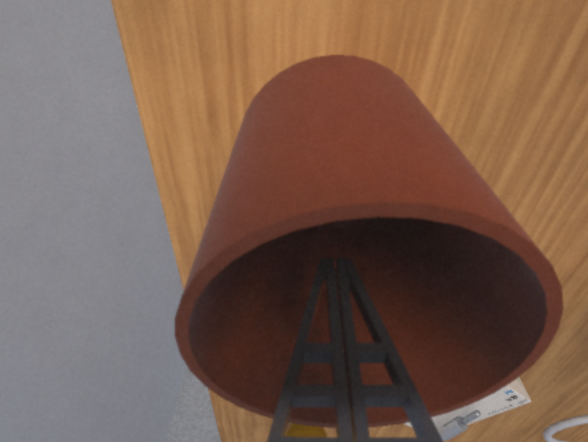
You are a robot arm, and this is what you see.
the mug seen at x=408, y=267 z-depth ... 14 centimetres
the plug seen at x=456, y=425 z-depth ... 24 centimetres
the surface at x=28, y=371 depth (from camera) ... 52 centimetres
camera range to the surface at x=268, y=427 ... 35 centimetres
